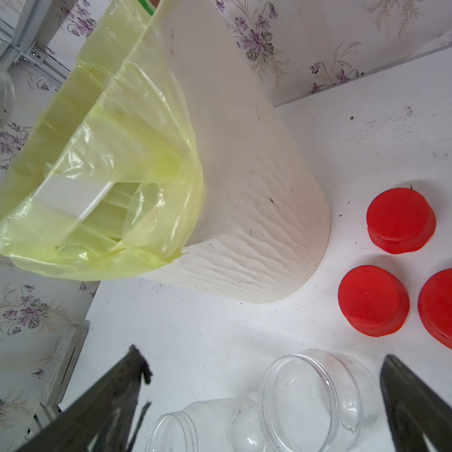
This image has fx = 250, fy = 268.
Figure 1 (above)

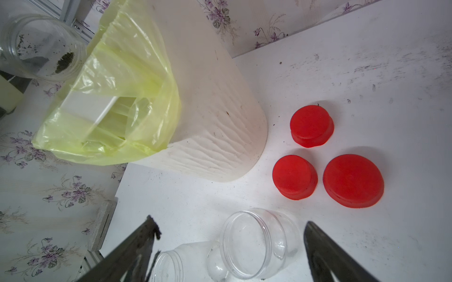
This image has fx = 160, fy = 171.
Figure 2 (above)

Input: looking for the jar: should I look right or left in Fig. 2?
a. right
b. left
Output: b. left
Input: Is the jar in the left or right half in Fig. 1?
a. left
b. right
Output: b. right
